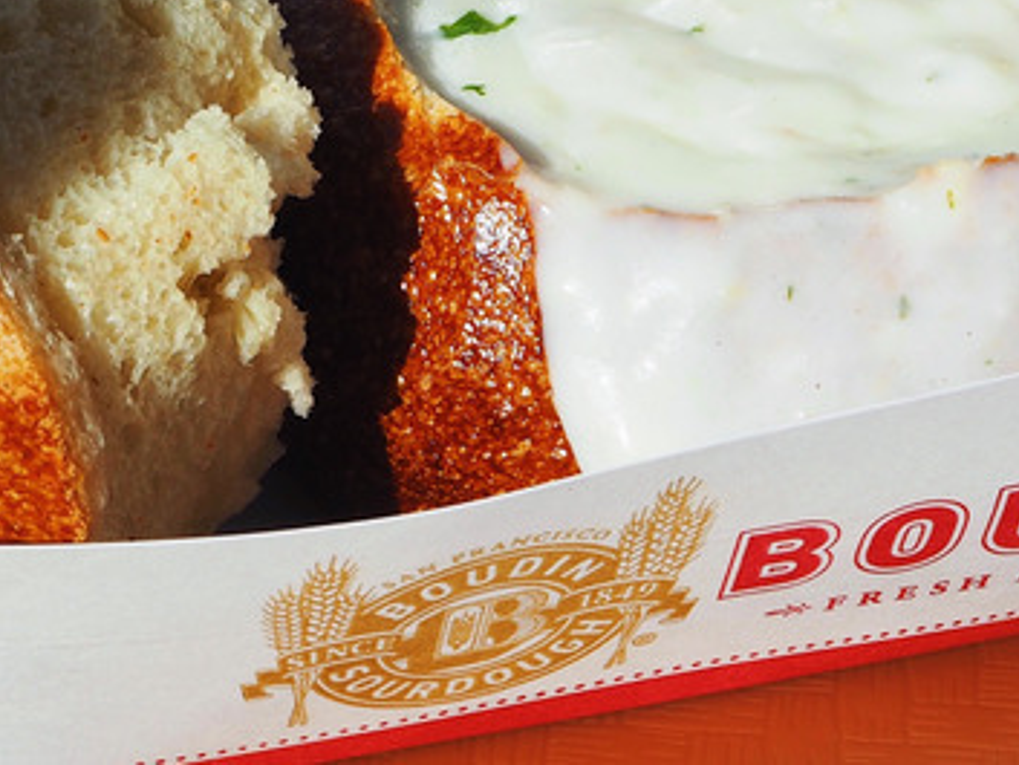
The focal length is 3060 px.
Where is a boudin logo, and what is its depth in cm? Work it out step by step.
Position in the image: (486, 613)
Edge pixels: (243, 688), (694, 555)
Span in the image = √((694 - 243)² + (688 - 555)²) = 470 px
Real span ≈ 5.1 cm
Depth = focal length · real span / span in the image = 3060 · 5.1 / 470 = 33.2 cm
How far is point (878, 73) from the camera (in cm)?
36.7
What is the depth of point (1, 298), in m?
0.323
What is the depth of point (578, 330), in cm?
34.5
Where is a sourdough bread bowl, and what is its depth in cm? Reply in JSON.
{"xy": [766, 102], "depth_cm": 36.1}
